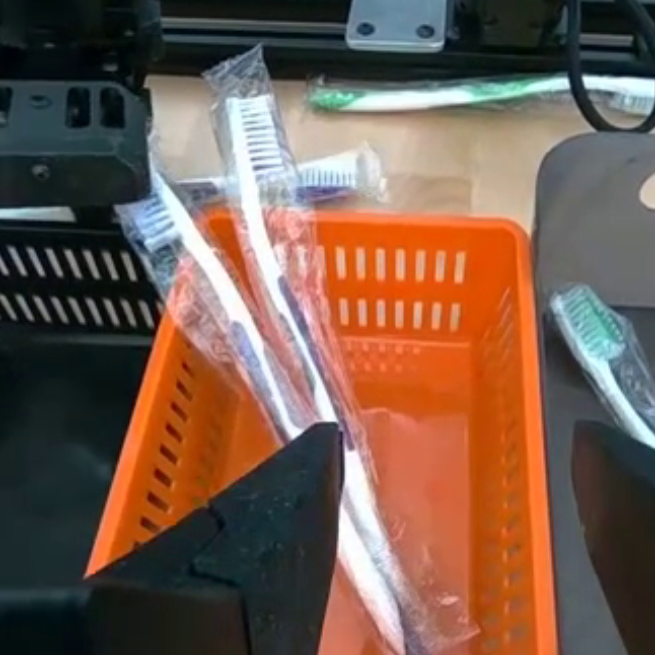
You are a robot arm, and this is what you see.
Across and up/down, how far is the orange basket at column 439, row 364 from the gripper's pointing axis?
right: 0.7 centimeters; down: 4.3 centimeters

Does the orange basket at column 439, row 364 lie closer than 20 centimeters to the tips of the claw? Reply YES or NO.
YES

